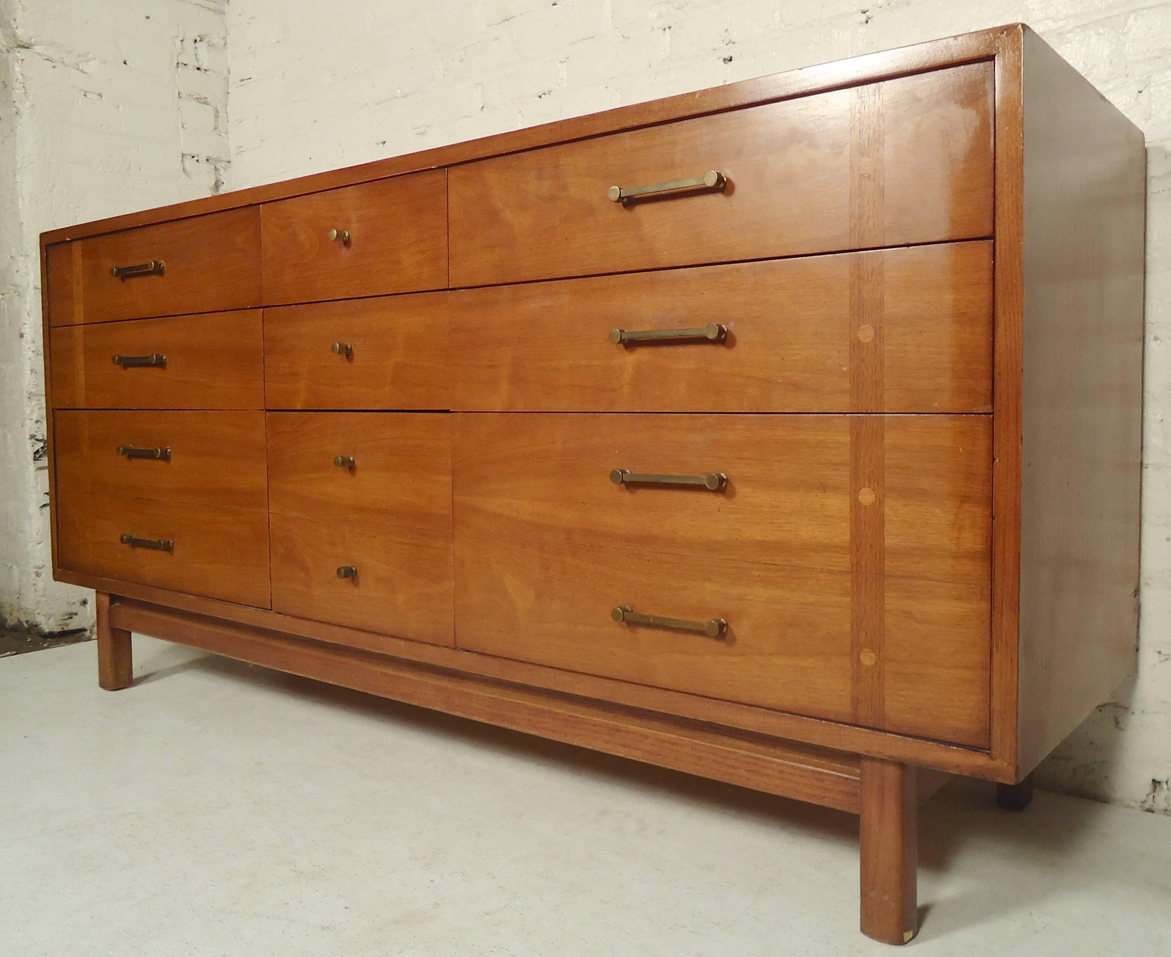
<question>Where along the depth axis is the dresser front rail, counting from the camera in metres? Use a full sentence.</question>
<answer>In camera coordinates, the dresser front rail has a depth of 1.50 m.</answer>
<question>Looking at this photo, what's the depth of the drawer front at [762, 195] in metres? Use a full sentence.</question>
<answer>Seen from the camera, the drawer front at [762, 195] lies at a depth of 1.31 m.</answer>
<question>The dresser side panel — real length in metres? Use a full sentence.</question>
<answer>Measured end to end, the dresser side panel is approximately 0.68 m.</answer>
<question>Estimate the camera's range to the dresser side panel. Use metres. Use a full sentence.</question>
<answer>Relative to the camera, the dresser side panel sits at a depth of 1.35 m.</answer>
<question>The dresser side panel at [1076, 400] from the dresser front rail at [583, 726], distance in metres? Reply in plain English.</question>
<answer>Straight-line distance, the dresser side panel at [1076, 400] to the dresser front rail at [583, 726]: 0.61 m.</answer>
